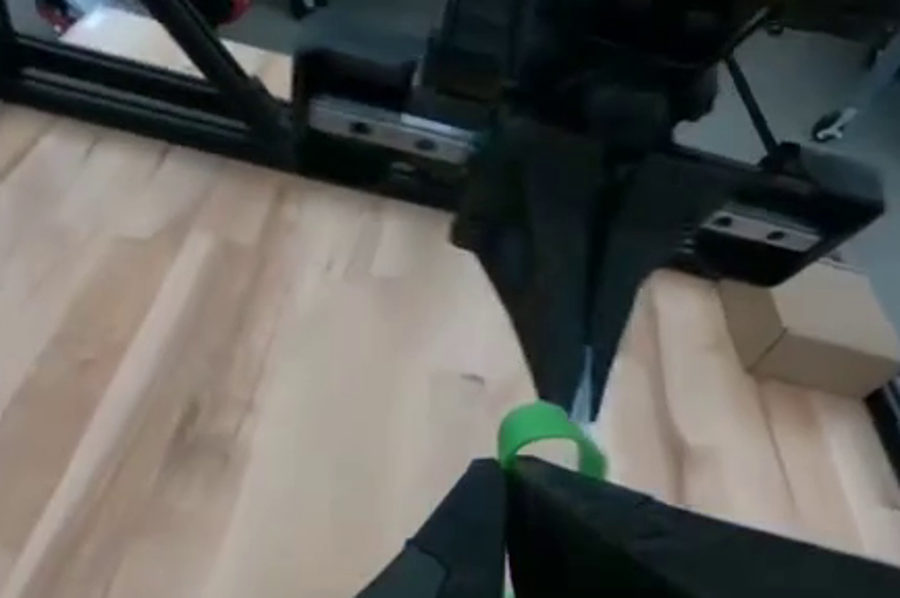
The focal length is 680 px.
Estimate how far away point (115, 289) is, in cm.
42.7
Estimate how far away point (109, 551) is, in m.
0.324
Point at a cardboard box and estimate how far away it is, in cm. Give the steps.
Position in the image: (815, 339)
Opposite edges: (736, 350), (887, 320)
Size in pixels = sqrt((887 - 736)^2 + (350 - 320)^2) = 154 px
True size ≈ 11.9 cm
Depth = focal length * true size / size in pixels = 680 * 11.9 / 154 = 52.5 cm
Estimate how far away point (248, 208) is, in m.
0.507
